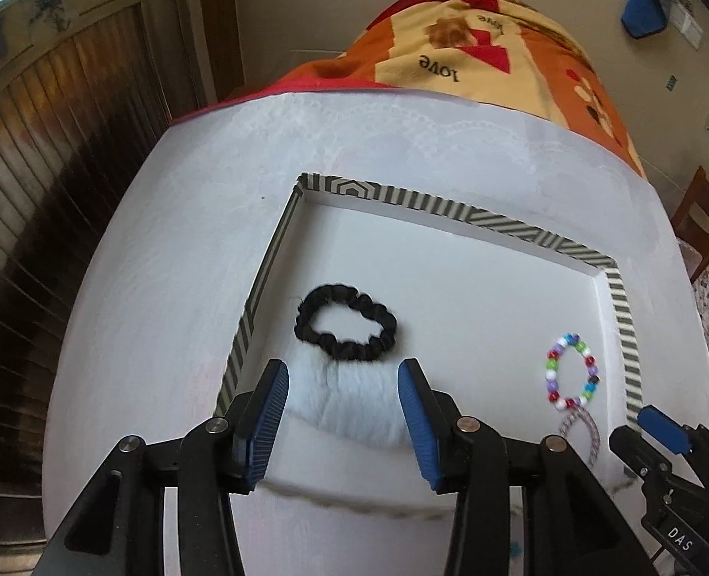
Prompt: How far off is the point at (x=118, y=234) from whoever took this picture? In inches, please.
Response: 9.0 in

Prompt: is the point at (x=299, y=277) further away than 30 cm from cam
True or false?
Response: false

